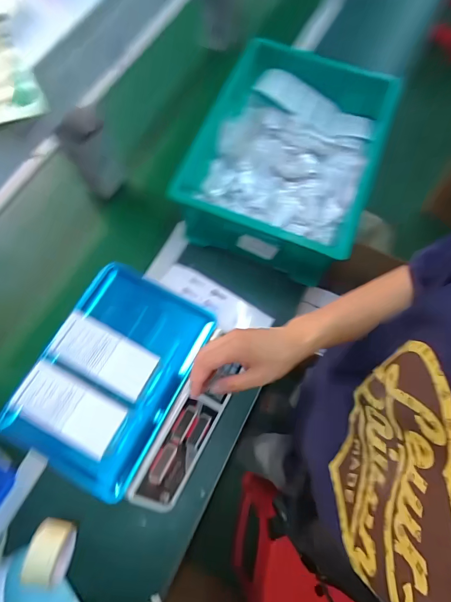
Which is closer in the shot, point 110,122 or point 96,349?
point 96,349

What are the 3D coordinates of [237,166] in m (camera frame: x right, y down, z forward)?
(0.026, -0.291, 0.695)

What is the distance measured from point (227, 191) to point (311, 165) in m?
0.20

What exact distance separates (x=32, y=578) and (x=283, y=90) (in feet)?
3.48

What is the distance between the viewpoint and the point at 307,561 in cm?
47.1

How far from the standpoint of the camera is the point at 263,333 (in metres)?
0.38

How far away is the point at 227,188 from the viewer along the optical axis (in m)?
0.69

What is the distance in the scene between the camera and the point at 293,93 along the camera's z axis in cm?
75.8

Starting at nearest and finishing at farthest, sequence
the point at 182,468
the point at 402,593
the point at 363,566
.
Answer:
the point at 402,593 → the point at 363,566 → the point at 182,468

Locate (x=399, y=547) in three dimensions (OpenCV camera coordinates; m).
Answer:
(0.140, 0.199, 0.258)

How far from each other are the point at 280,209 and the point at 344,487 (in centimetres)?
51.9

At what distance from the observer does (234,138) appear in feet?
2.34

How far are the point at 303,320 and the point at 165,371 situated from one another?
28.6 cm

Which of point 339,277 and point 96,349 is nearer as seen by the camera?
point 96,349

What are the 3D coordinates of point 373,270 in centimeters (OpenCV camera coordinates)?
(42.8, -8.9, 92.4)

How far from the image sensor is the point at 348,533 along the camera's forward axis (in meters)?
0.34

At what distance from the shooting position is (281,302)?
73.1 centimetres

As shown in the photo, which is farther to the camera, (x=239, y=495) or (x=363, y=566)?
(x=239, y=495)

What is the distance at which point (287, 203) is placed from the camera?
27.18 inches

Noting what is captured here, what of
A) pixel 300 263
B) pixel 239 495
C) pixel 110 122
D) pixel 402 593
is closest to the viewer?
pixel 402 593

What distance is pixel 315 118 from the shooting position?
0.76 meters

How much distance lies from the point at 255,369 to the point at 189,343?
0.23m

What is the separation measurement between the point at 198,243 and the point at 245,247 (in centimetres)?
11.0
